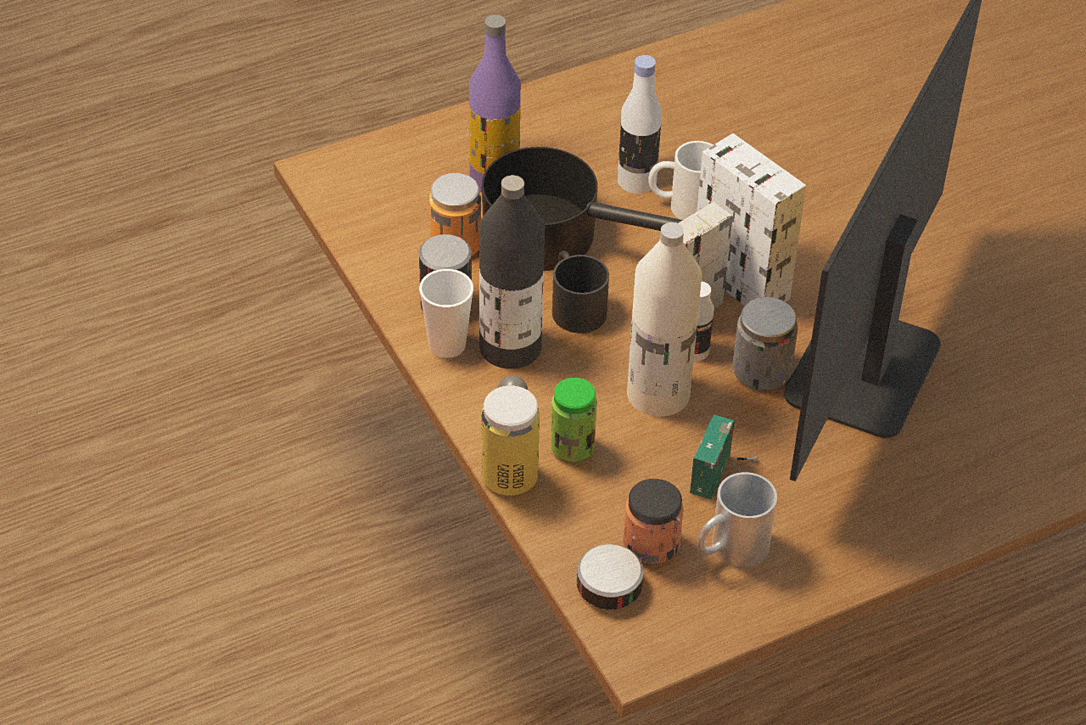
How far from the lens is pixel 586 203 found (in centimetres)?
331.5

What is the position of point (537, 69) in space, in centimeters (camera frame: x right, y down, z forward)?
(-1.2, -62.0, 470.0)

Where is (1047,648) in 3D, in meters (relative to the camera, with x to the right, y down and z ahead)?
(0.839, 0.475, 3.693)

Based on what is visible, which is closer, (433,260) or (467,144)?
(433,260)

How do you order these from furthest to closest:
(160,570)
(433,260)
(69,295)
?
(69,295)
(160,570)
(433,260)

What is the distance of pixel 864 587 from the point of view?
9.403ft

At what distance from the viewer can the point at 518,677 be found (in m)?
3.632

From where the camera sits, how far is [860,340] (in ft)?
9.811

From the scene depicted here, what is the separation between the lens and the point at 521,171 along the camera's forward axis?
3.321 meters

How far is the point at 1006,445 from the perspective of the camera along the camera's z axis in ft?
9.967

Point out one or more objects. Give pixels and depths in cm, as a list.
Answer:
- bottle [663, 326]: 293.2 cm

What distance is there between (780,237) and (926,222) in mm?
252

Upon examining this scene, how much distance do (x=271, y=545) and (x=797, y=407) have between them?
3.706 ft

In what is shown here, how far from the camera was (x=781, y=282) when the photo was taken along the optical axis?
3175 millimetres

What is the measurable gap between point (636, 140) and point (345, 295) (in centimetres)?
108.2

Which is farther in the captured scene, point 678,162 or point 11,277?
point 11,277

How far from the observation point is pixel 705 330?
10.147 ft

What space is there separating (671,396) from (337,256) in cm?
56.8
